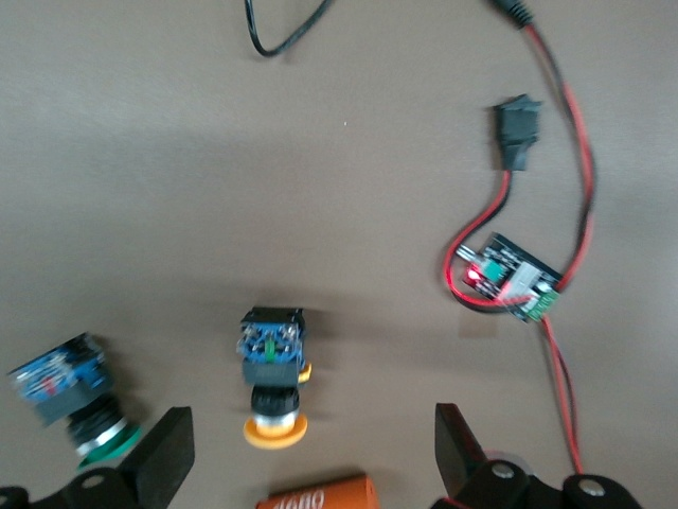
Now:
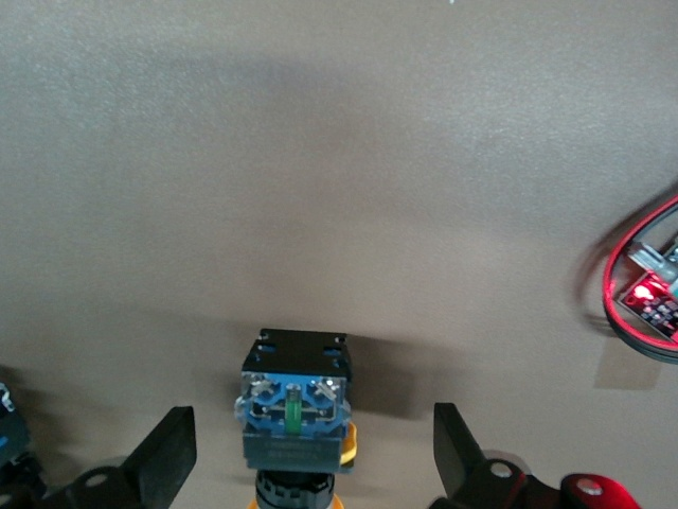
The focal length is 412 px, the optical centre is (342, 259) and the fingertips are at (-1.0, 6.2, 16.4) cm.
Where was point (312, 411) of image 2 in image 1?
[280, 347]
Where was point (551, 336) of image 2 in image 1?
[426, 305]
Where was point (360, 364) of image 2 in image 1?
[313, 326]
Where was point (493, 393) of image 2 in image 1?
[396, 343]
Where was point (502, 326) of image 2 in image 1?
[396, 299]
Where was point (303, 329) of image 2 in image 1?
[277, 305]
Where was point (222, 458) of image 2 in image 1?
[232, 394]
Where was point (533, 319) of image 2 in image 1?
[414, 294]
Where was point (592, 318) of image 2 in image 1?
[448, 293]
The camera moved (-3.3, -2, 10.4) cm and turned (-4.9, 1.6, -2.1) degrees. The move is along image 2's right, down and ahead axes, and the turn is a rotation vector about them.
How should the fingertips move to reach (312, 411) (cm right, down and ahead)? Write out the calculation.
Match in image 1: (280, 347)
Lens distortion: small
Without the rotation = (280, 347) rotated by (4.9, -1.6, 2.1) degrees = (267, 309)
Parallax in y = 309 − 411 = -102 px
Pixels from centre = 309 − 259 = 50 px
Depth = (focal length × move down − pixels from centre × move ahead) ÷ parallax = (412 × (-2) − 50 × 10.4) ÷ (-102) = (-824 − 520) ÷ (-102) = -1344 ÷ (-102) = 13.2 cm
Right of the camera = (x − centre x) × depth ÷ focal length = (312 − 342) × 13.2 ÷ 412 = -1.0 cm
Down from the camera = (y − centre y) × depth ÷ focal length = (411 − 259) × 13.2 ÷ 412 = 4.9 cm
From the fingertips = (right, down, depth) − fingertips = (-1.0, 4.9, 13.2) − (-1.0, 6.2, 16.4) = (0.0, -1.3, -3.2) cm
Would the fingertips close on that exact spot? maybe
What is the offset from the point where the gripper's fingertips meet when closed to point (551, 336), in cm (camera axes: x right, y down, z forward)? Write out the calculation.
Match in image 1: (426, 305)
Lens distortion: small
Without the rotation = (426, 305) rotated by (4.9, -1.6, 2.1) degrees = (413, 272)
Parallax in x = 413 − 551 = -138 px
Pixels from centre = 413 − 342 = 71 px
Depth = (focal length × move right − pixels from centre × move ahead) ÷ parallax = (412 × (-3.3) − 71 × 10.4) ÷ (-138) = (-1359.6 − 738.4) ÷ (-138) = -2098 ÷ (-138) = 15.2 cm
Right of the camera = (x − centre x) × depth ÷ focal length = (551 − 342) × 15.2 ÷ 412 = 7.7 cm
Down from the camera = (y − centre y) × depth ÷ focal length = (336 − 259) × 15.2 ÷ 412 = 2.8 cm
From the fingertips = (right, down, depth) − fingertips = (7.7, 2.8, 15.2) − (-1.0, 6.2, 16.4) = (8.7, -3.4, -1.2) cm
Would the fingertips close on that exact spot? no
